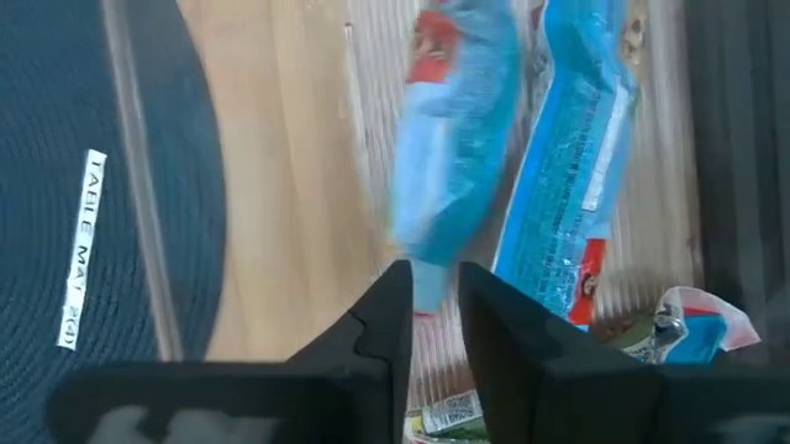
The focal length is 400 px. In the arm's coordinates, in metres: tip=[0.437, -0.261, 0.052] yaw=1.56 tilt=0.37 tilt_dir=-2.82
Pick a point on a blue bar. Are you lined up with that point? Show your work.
Blue bar: at (451, 148)
Where the gripper would land: (434, 273)
Error right in the picture ~ 0.006 m
Error up in the picture ~ 0.042 m
Picture right, in the arm's axes = (cos(yaw), sin(yaw)) = (cos(1.56), sin(1.56)) = (0.011, 1.000)
Picture up, in the arm's axes = (-sin(yaw), cos(yaw)) = (-1.000, 0.011)
Move = error right * picture right + error up * picture up = 0.006 * (0.011, 1.000) + 0.042 * (-1.000, 0.011) = (-0.042, 0.006) m
Goal = tip + move = (0.437, -0.261) + (-0.042, 0.006) = (0.395, -0.255) m
Length of the move = sqrt((-0.042)**2 + 0.006**2) = 0.042 m
Lined up (within 0.02 m)? 0.042 >= 0.02, so no
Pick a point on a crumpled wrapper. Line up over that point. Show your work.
Crumpled wrapper: at (691, 326)
Where the gripper would land: (434, 273)
Error right in the picture ~ 0.083 m
Error up in the picture ~ -0.015 m
Picture right, in the arm's axes = (cos(yaw), sin(yaw)) = (cos(1.56), sin(1.56)) = (0.011, 1.000)
Picture up, in the arm's axes = (-sin(yaw), cos(yaw)) = (-1.000, 0.011)
Move = error right * picture right + error up * picture up = 0.083 * (0.011, 1.000) + (-0.015) * (-1.000, 0.011) = (0.016, 0.083) m
Goal = tip + move = (0.437, -0.261) + (0.016, 0.083) = (0.453, -0.178) m
Length of the move = sqrt(0.016**2 + 0.083**2) = 0.085 m
Lined up before the move (within 0.02 m)? 0.085 >= 0.02, so no
